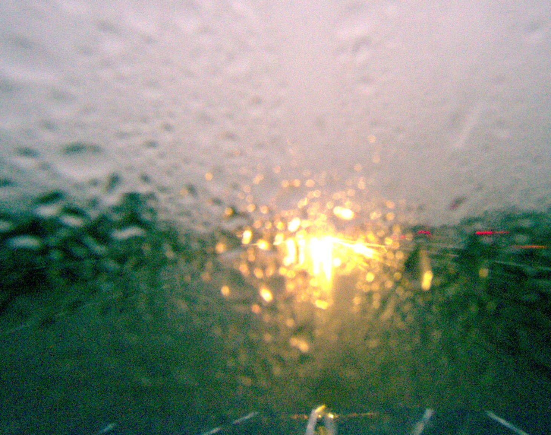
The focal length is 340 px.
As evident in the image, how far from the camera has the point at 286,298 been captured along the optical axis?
892 cm

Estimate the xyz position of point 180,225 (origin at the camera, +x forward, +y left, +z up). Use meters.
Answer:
(33.82, 8.87, -0.89)

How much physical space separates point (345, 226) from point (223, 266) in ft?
127

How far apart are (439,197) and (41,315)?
55.7 m

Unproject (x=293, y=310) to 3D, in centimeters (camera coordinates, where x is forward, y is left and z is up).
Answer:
(750, -43, -210)

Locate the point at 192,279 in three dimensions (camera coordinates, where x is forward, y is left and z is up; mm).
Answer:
(14304, 3297, -2581)

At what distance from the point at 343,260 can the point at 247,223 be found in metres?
26.8

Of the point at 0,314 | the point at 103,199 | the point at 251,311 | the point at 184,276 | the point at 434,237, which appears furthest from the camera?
the point at 434,237

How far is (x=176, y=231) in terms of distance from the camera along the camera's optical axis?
31.7 metres

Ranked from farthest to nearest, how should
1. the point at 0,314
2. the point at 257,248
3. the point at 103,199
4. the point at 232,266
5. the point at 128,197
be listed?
the point at 257,248 → the point at 103,199 → the point at 128,197 → the point at 232,266 → the point at 0,314

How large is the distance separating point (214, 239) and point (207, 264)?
1218 inches

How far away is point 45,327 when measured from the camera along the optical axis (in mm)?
7382

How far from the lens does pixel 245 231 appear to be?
77498 mm

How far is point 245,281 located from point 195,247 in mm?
21574

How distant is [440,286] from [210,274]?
10.5 metres

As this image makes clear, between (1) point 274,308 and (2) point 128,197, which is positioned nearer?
(1) point 274,308

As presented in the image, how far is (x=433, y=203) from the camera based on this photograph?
5394 centimetres

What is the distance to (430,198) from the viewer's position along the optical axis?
2117 inches

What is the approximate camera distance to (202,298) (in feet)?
31.7

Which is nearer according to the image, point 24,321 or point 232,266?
point 24,321

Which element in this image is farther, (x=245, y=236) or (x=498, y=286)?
(x=245, y=236)

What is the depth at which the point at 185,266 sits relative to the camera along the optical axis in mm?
21348

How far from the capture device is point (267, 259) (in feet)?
80.8
